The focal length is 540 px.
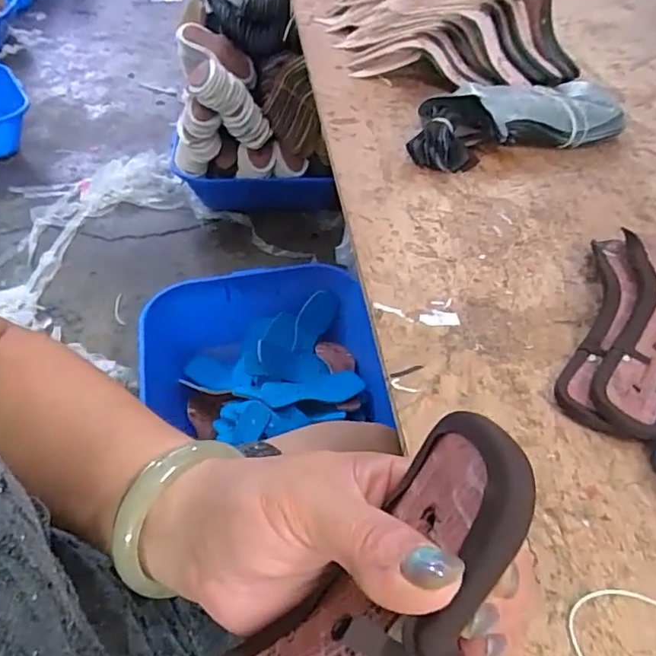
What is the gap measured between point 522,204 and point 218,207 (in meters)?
1.351

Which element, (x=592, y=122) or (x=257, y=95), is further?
(x=257, y=95)

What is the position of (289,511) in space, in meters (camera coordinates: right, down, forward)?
(-0.013, 0.060, 0.178)

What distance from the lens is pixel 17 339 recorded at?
32.4cm

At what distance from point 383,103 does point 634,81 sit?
438 mm

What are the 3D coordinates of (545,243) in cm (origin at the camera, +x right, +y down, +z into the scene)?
(22.1, -8.6, 54.6)

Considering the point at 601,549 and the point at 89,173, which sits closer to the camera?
the point at 601,549

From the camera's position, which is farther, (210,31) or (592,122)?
(210,31)

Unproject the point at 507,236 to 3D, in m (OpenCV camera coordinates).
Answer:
(0.185, -0.094, 0.552)

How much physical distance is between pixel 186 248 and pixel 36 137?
1033 millimetres

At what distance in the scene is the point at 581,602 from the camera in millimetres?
308

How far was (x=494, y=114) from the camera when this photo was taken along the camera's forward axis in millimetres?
628

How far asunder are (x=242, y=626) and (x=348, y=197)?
46.8cm

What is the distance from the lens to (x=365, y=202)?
1.910ft

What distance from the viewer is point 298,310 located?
4.299 ft

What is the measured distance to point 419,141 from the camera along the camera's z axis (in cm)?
62.3

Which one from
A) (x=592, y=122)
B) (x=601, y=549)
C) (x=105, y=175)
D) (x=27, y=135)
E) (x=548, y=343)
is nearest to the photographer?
(x=601, y=549)

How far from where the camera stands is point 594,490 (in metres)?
0.358

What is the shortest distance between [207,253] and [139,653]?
1.385 m

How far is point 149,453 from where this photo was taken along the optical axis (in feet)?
0.808

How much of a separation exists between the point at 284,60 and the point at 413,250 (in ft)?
4.075

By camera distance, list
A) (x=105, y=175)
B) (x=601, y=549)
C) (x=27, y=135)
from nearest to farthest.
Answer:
(x=601, y=549), (x=105, y=175), (x=27, y=135)

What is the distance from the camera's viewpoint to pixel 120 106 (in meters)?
2.277
